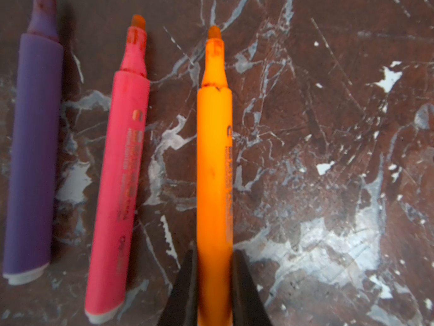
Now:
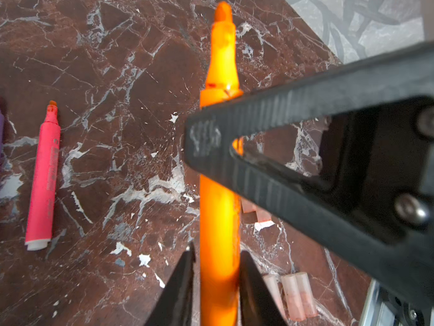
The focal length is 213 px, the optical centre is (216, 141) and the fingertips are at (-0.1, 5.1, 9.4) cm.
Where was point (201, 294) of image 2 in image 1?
out of view
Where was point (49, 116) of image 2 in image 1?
[129, 56]
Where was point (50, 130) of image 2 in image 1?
[128, 90]
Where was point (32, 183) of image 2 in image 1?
[98, 200]
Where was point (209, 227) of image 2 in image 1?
out of view
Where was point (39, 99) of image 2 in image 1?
[120, 9]
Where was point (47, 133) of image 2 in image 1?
[123, 98]
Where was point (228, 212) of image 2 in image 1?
out of view
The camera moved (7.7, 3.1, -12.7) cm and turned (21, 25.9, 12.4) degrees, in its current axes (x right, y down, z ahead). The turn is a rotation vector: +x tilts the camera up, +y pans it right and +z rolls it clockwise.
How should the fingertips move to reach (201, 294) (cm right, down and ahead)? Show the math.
Same point in image 1: out of view, so can't triangulate
Depth ≈ 8.7 cm
Right of the camera ≈ -0.6 cm
Down from the camera ≈ 5.8 cm
Offset = (right, down, depth) − fingertips = (-0.6, 5.8, 8.7) − (-0.1, 5.1, 9.4) = (-0.5, 0.7, -0.7) cm
Between the fingers? yes
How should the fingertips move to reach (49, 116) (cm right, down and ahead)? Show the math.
Same point in image 1: (129, 56)
Lens distortion: small
Without the rotation = (129, 56) rotated by (-21, -25.9, -12.4) degrees = (-22, 162)
Parallax in x = -22 − 49 = -71 px
Pixels from centre = -22 − 216 = -238 px
Depth = (focal length × move right − pixels from centre × move ahead) ÷ parallax = (213 × 7.7 − (-238) × (-12.7)) ÷ (-71) = (1640.1 − 3022.6) ÷ (-71) = -1382.5 ÷ (-71) = 19.5 cm
Right of the camera ≈ -15.3 cm
Down from the camera ≈ -2.1 cm
Offset = (right, down, depth) − fingertips = (-15.3, -2.1, 19.5) − (-0.1, 5.1, 9.4) = (-15.2, -7.2, 10.1) cm
Between the fingers? no
